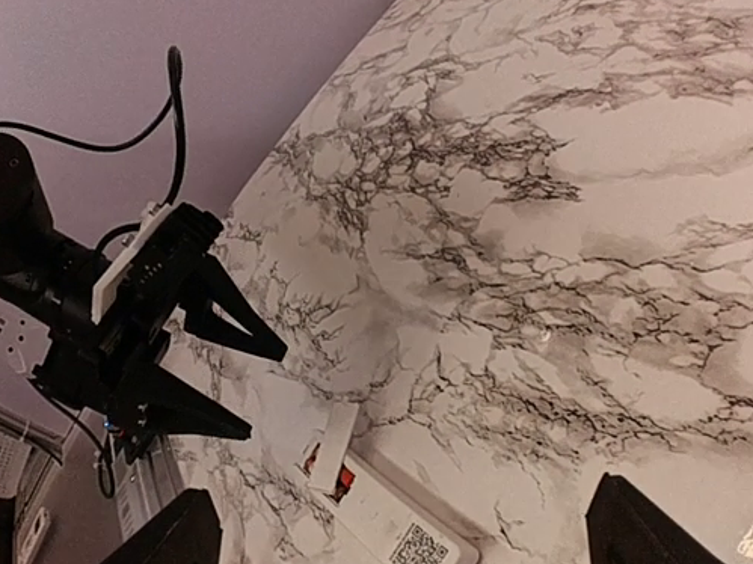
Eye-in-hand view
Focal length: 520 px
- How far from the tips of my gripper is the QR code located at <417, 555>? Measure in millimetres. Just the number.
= 171
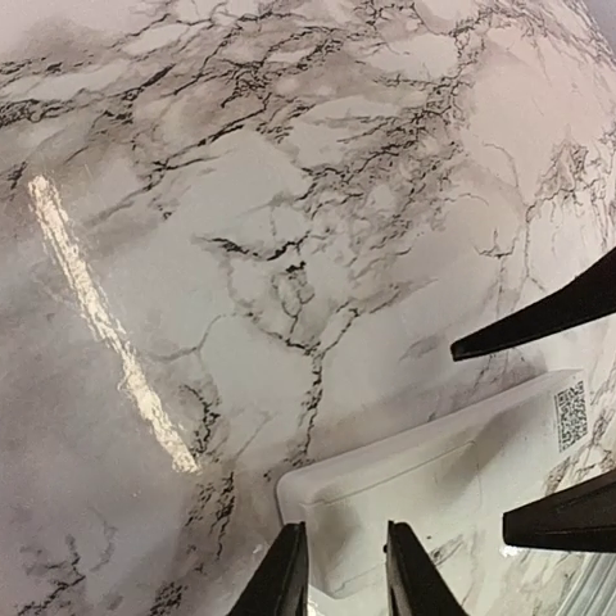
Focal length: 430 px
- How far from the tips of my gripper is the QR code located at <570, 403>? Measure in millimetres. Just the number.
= 121
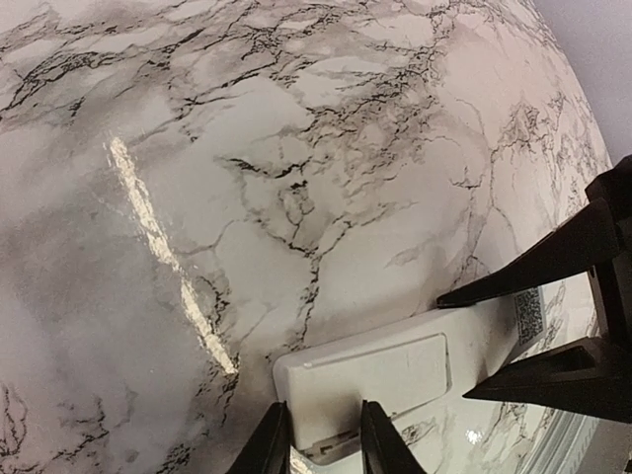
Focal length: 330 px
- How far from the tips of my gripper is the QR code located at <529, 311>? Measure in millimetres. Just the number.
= 118
